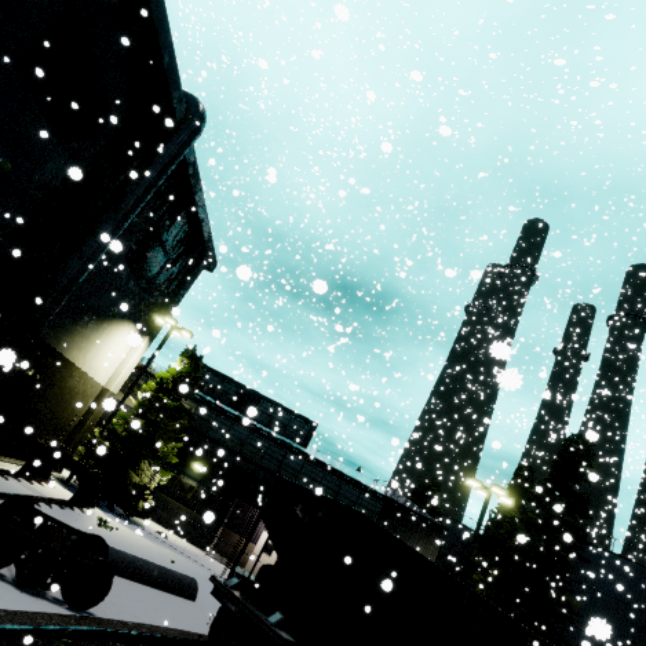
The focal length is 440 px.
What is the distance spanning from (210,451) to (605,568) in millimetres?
31474

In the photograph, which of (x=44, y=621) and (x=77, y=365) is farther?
(x=77, y=365)

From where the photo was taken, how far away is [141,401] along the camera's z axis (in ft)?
78.7

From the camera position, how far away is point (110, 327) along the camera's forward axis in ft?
73.0

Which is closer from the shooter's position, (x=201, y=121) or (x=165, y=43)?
(x=165, y=43)

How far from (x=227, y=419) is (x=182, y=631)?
17.4 metres

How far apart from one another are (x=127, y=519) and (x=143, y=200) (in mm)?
15044

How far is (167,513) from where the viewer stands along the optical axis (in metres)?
25.2

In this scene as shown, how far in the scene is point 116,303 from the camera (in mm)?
21767

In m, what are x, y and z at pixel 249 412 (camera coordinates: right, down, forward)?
(-0.88, 1.07, 5.17)

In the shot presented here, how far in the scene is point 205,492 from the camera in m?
26.1

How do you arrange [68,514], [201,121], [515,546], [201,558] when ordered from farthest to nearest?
[515,546] > [201,558] > [201,121] > [68,514]

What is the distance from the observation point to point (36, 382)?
18.4 m

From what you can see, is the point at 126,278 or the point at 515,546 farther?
the point at 515,546

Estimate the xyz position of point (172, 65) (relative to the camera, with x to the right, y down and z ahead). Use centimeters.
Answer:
(-569, -966, 1643)

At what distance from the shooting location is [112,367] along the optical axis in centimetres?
2426

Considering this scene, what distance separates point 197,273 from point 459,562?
4601cm

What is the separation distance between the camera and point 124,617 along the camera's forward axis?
9599 mm

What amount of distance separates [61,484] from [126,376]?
22.6ft

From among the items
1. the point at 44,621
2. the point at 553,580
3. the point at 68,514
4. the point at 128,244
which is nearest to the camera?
the point at 44,621

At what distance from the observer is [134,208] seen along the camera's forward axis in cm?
1639

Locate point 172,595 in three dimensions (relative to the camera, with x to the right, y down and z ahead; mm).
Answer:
(-4751, 8594, 13278)

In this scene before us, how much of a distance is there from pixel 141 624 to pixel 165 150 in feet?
52.1
